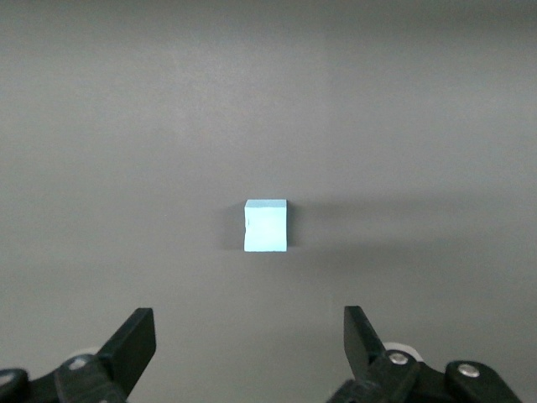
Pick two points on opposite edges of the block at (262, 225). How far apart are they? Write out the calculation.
Actual size ≈ 5.6 cm
Edges: (245, 225), (286, 225)
Size in the image = 286 - 245 = 41 px
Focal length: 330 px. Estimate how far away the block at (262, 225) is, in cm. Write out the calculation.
Depth = focal length × actual size / size in the image = 330 × 5.6 / 41 = 45.1 cm
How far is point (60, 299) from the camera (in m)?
0.53
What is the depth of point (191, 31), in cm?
44.2
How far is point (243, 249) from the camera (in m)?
0.50
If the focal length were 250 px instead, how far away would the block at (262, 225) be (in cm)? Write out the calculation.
Depth = focal length × actual size / size in the image = 250 × 5.6 / 41 = 34.1 cm
